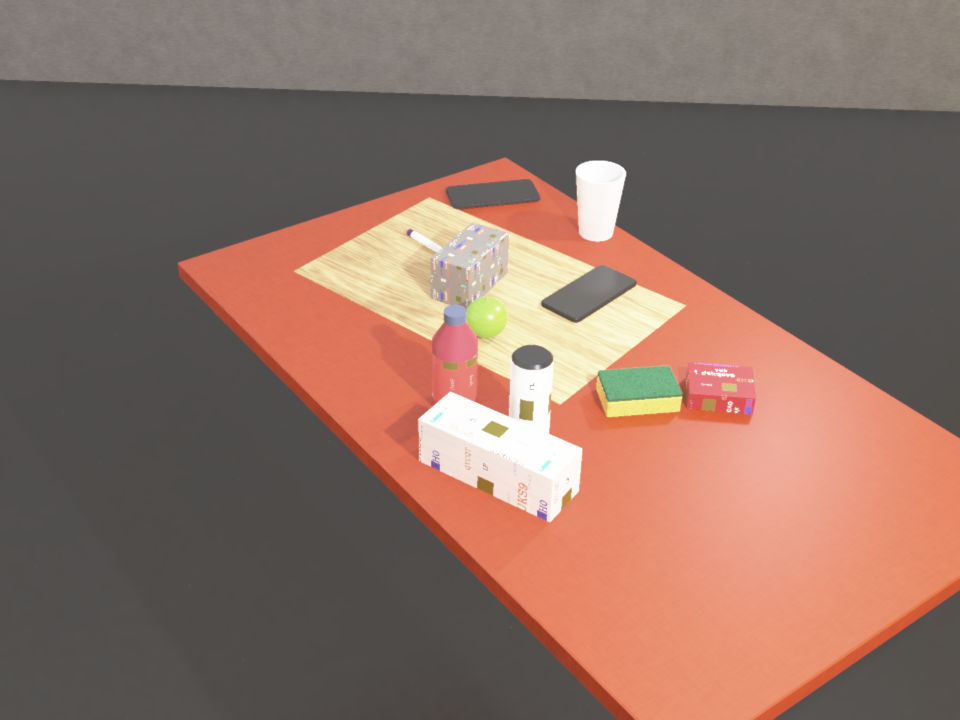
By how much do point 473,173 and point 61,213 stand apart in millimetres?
2156

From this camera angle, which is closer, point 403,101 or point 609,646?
point 609,646

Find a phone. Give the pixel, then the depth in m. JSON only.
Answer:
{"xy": [492, 194], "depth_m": 2.136}

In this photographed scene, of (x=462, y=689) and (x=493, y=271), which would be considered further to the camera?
(x=462, y=689)

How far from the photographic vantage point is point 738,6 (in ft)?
14.63

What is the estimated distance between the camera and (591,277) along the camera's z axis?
1.92 m

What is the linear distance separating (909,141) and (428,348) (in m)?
3.22

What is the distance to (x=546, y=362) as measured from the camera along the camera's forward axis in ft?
5.00

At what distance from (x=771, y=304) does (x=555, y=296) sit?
5.999 feet

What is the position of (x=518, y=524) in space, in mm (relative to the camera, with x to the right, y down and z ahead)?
(46, 198, 1480)

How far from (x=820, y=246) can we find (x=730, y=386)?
2.31 m

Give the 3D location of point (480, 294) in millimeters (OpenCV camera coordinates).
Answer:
(1, -100, 1873)

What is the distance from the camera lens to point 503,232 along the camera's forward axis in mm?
1899

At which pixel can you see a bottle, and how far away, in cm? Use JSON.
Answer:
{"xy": [454, 357], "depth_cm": 158.9}

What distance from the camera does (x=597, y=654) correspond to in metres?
1.32

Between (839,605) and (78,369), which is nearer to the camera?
(839,605)

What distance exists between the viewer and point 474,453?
1.50 meters

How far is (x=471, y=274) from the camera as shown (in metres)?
1.82

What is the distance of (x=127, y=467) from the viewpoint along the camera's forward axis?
292.8 cm
